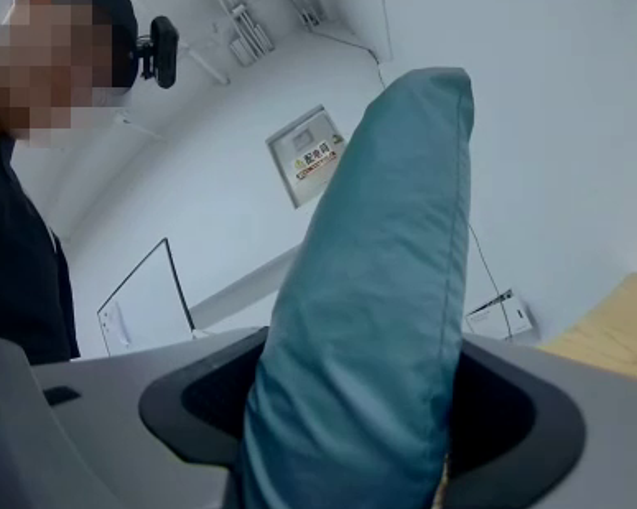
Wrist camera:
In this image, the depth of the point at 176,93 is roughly 173.4 cm.
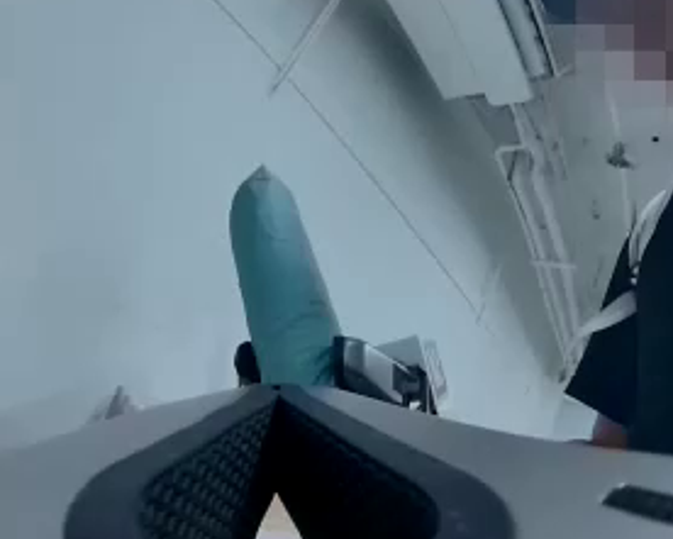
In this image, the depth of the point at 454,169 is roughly 256.1 cm.
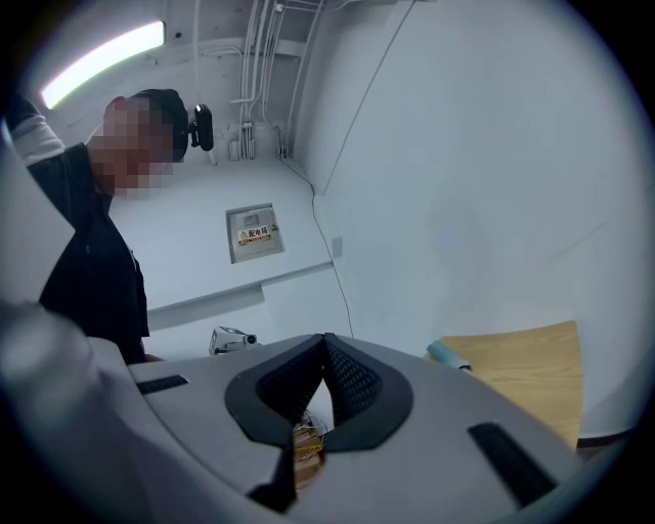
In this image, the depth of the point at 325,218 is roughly 146.3 cm.
